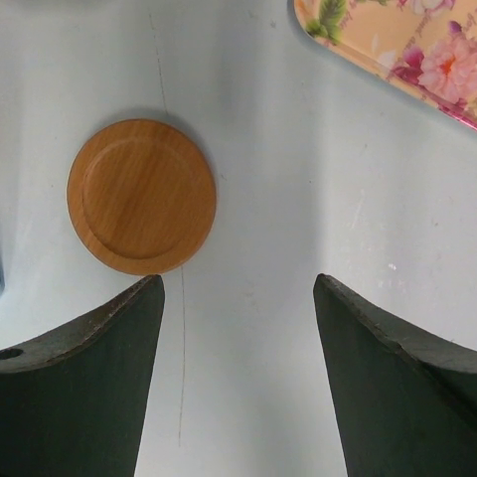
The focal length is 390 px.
In a per-half count of items, which half's total, left or right, does the floral tray at <476, 59> not add to?
=> Left.
The floral tray at <476, 59> lands on which side, right or left, if the image is flipped side-to-side?
=> Left.
